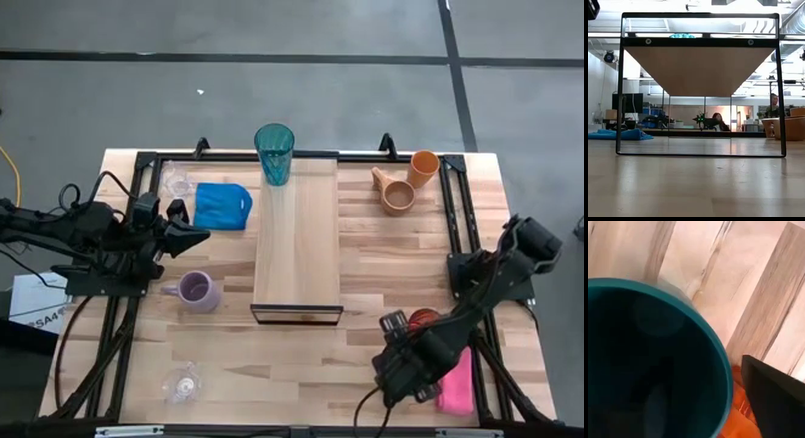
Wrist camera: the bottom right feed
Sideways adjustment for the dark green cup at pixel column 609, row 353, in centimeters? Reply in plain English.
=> Compared with the fingertips, the dark green cup at pixel column 609, row 353 sits off to the side by 7.2 cm left.
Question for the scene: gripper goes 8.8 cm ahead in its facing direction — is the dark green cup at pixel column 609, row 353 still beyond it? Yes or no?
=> No
